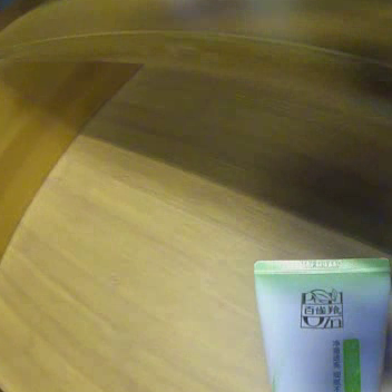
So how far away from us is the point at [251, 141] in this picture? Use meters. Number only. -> 0.19
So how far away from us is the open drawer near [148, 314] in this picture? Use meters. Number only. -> 0.17
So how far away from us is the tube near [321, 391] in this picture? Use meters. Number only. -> 0.09
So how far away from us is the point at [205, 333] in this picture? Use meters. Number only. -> 0.15
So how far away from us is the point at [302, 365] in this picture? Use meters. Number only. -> 0.09
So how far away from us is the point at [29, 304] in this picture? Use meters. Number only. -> 0.20
